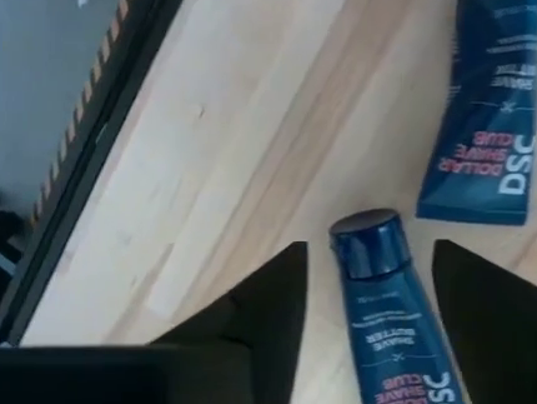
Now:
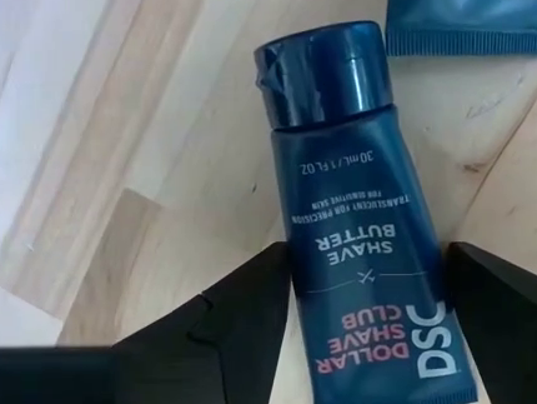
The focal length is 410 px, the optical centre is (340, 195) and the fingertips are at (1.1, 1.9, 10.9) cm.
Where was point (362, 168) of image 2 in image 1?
[392, 299]
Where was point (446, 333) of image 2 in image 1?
[451, 392]
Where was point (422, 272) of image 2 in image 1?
[434, 355]
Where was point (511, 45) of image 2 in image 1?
[496, 219]
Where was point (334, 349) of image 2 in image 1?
[379, 401]
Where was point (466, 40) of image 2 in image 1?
[468, 214]
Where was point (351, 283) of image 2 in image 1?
[389, 361]
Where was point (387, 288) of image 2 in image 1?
[412, 364]
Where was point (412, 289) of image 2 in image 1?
[428, 365]
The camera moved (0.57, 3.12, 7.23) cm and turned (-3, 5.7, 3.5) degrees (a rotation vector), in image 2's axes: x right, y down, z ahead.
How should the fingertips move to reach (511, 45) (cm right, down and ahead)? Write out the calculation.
Same point in image 1: (496, 219)
Lens distortion: small
Without the rotation = (496, 219) rotated by (3, -5.7, -3.5) degrees = (451, 189)
Disparity in y = 189 − 45 = 144 px
Pixels from centre = 189 − 195 = -6 px
Depth = (focal length × move down − pixels from centre × move ahead) / disparity = (410 × 3.12 − (-6) × 7.23) / 144 = (1279.2 − (-43.38)) / 144 = 1322.58 / 144 = 9.2 cm
Right of the camera = (x − centre x) × depth / focal length = (511 − 340) × 9.2 / 410 = 3.8 cm
Down from the camera = (y − centre y) × depth / focal length = (45 − 195) × 9.2 / 410 = -3.4 cm
From the fingertips = (right, down, depth) − fingertips = (3.8, -3.4, 9.2) − (1.1, 1.9, 10.9) = (2.7, -5.3, -1.7) cm
Between the fingers? no
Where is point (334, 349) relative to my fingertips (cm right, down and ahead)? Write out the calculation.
Same point in image 1: (379, 401)
Lens distortion: too large to triangulate
Depth by eye ≈ 9.0 cm
Right of the camera = (x − centre x) × depth / focal length = (334 − 340) × 9.0 / 410 = -0.1 cm
Down from the camera = (y − centre y) × depth / focal length = (349 − 195) × 9.0 / 410 = 3.4 cm
From the fingertips = (right, down, depth) − fingertips = (-0.1, 3.4, 9.0) − (1.1, 1.9, 10.9) = (-1.2, 1.5, -1.9) cm
Between the fingers? yes
